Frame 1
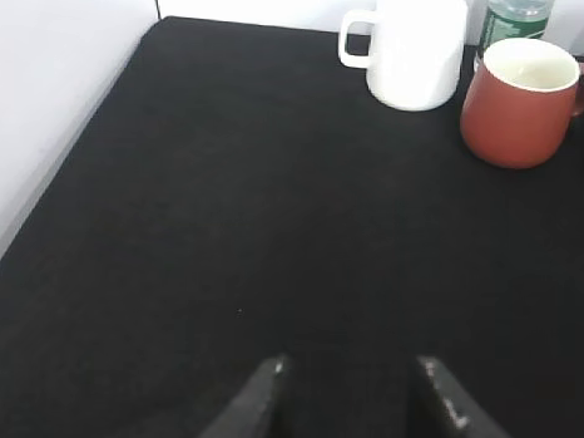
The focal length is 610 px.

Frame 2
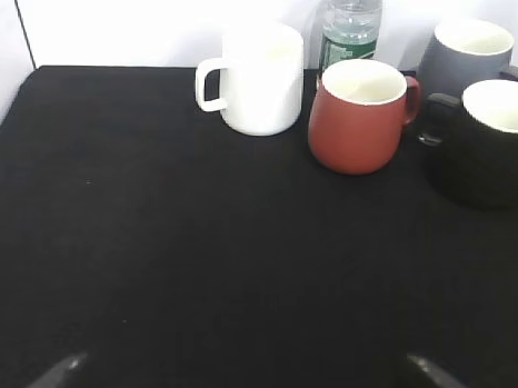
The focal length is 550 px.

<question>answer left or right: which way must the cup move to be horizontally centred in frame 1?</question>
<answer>left</answer>
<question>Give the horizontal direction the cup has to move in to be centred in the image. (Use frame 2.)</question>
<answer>left</answer>
